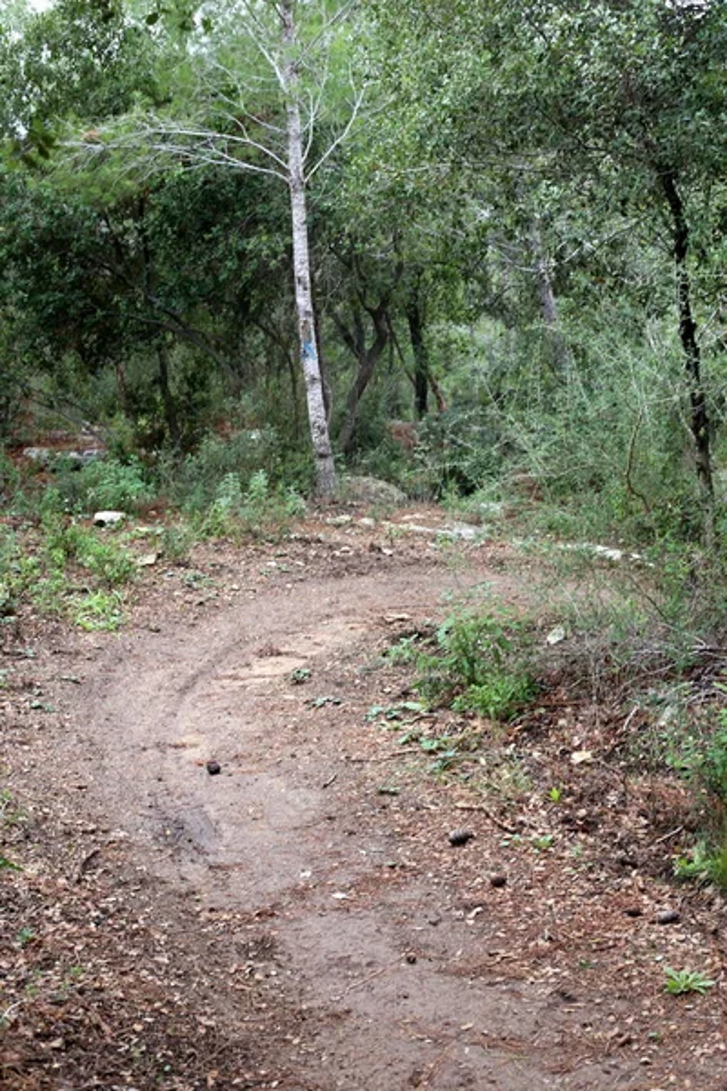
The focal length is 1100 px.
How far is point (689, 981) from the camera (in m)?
3.943
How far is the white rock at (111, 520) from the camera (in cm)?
1245.3
